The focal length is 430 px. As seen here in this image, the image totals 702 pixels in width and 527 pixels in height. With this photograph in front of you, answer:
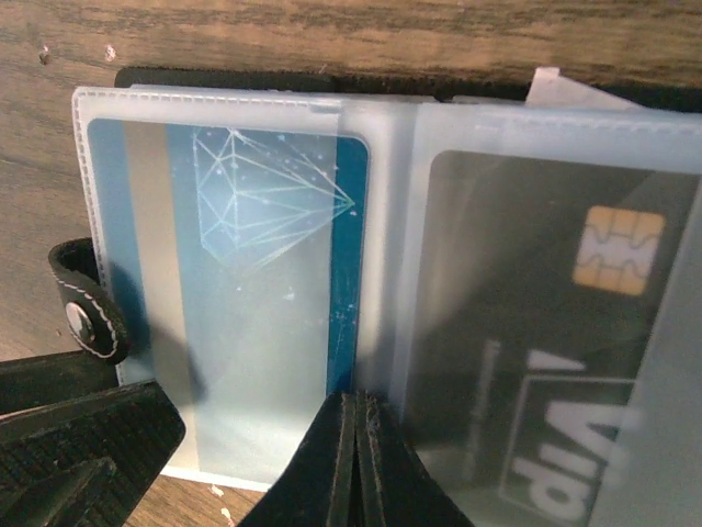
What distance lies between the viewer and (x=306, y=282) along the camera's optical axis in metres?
0.085

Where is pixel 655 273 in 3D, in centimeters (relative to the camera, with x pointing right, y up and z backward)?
(4.5, -0.2, -6.2)

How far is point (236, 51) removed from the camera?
0.287ft

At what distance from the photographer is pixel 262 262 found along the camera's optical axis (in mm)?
86

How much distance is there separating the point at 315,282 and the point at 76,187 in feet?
0.284

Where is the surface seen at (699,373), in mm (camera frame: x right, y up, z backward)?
(52, -16, -63)

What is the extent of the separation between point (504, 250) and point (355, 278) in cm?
2.7

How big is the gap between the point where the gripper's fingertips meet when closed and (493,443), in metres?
0.030

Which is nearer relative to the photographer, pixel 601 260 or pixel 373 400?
pixel 601 260

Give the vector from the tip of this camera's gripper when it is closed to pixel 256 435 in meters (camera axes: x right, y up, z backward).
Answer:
(-0.024, -0.007, -0.007)

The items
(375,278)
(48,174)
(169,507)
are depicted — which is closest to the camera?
(375,278)

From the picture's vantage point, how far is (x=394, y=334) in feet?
0.267

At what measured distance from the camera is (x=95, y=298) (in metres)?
0.089

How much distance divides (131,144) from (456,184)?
0.206ft

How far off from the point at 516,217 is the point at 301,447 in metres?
0.049

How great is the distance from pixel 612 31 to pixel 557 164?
2.0 centimetres

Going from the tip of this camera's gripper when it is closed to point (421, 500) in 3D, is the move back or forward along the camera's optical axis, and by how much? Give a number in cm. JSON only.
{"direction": "back", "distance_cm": 4.1}

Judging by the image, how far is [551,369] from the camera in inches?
2.83

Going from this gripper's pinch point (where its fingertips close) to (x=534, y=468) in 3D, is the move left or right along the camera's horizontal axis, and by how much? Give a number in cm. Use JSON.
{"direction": "right", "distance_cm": 3.3}

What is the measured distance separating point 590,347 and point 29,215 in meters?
0.162

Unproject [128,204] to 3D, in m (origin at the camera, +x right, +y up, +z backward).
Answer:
(-0.046, 0.012, -0.088)

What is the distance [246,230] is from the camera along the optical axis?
3.30 inches

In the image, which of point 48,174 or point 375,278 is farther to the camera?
point 48,174

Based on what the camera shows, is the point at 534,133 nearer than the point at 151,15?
Yes

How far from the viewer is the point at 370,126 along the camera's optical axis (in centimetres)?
7.1

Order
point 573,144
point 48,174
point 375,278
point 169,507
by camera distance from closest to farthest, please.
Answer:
point 573,144
point 375,278
point 48,174
point 169,507

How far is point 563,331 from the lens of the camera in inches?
2.73
